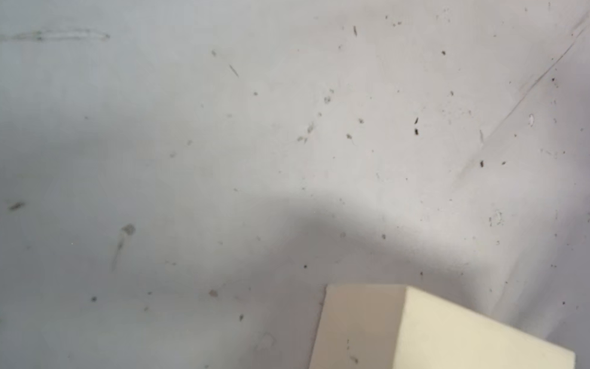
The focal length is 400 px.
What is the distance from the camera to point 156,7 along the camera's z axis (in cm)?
11.1

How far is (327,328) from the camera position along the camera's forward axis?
0.363 feet

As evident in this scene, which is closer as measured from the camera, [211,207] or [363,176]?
[211,207]

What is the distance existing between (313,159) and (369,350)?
0.056 m

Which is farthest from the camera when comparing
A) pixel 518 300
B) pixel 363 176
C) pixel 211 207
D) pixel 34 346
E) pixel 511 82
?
pixel 511 82

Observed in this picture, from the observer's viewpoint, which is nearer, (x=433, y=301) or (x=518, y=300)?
(x=433, y=301)

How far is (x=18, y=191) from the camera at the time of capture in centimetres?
9.2

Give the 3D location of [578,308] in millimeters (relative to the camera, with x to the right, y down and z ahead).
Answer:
(147, 59, 184)

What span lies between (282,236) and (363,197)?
31 millimetres

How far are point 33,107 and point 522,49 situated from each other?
0.193m

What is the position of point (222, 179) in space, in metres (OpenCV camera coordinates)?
(-0.018, -0.001, 0.111)

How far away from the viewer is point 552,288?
0.174 metres

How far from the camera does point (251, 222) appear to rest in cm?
11.2

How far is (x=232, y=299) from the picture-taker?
4.18 inches

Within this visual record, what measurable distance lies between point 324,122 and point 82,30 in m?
0.062

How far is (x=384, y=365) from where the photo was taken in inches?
3.36

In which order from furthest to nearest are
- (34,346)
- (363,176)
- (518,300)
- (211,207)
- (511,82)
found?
1. (511,82)
2. (518,300)
3. (363,176)
4. (211,207)
5. (34,346)

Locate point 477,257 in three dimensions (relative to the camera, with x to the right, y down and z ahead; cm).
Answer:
(7.4, 2.7, 15.2)

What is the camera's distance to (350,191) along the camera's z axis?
0.420ft

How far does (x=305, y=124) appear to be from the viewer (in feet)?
0.409

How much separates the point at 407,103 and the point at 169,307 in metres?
0.101

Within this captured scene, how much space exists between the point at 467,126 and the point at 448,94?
0.049ft

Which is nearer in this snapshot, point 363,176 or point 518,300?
point 363,176
